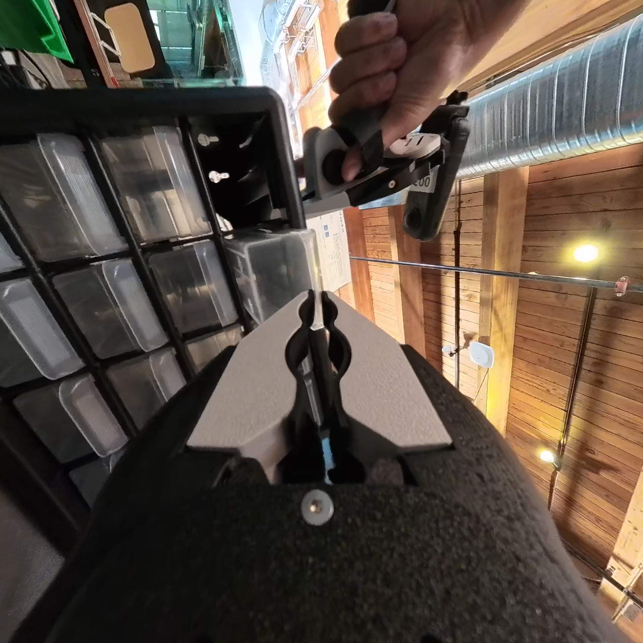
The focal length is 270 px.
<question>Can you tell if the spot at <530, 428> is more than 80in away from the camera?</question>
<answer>yes</answer>
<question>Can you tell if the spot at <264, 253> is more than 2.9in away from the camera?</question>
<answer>yes</answer>
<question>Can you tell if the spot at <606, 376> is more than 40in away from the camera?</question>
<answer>yes</answer>
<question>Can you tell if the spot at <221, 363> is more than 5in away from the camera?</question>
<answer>no</answer>
